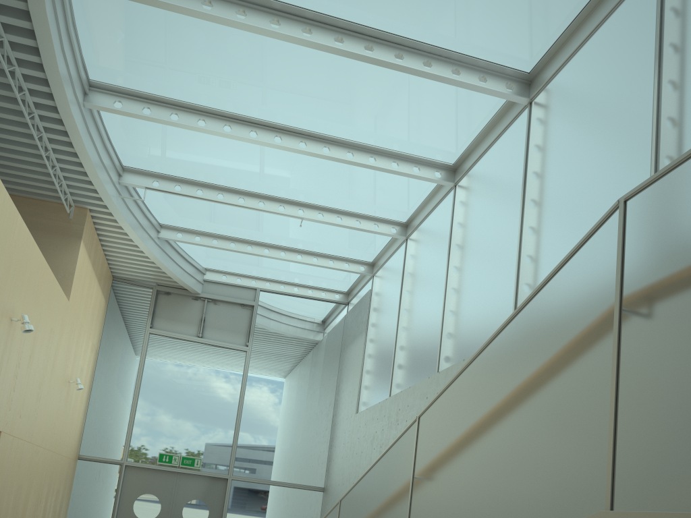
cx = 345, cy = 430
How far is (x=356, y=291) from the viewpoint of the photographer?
464 inches

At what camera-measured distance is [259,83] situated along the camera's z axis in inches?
243

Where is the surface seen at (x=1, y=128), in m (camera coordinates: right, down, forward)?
(-3.94, -3.46, 6.57)

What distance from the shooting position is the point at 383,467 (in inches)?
145

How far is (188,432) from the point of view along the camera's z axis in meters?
11.2

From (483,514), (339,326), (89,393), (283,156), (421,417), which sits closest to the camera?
(483,514)

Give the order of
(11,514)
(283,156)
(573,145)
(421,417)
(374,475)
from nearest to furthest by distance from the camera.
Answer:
(421,417) → (374,475) → (573,145) → (11,514) → (283,156)

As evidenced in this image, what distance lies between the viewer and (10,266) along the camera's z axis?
5578mm

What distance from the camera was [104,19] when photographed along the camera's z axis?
214 inches

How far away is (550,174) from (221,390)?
7.72 meters

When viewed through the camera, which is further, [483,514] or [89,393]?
[89,393]

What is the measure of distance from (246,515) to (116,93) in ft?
24.1

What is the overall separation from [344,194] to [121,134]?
3.04 meters

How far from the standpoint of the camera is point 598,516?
5.58ft

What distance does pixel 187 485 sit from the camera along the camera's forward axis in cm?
1111

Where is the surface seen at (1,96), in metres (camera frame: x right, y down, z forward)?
(-3.60, -3.49, 5.99)

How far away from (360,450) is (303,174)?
4.34m

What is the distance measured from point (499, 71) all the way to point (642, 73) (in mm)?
1906

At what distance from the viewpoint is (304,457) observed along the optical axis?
11.8m

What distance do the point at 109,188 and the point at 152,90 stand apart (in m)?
1.75

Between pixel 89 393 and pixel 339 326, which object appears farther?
pixel 339 326

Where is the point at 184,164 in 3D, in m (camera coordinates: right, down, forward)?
(-2.20, -3.64, 7.85)
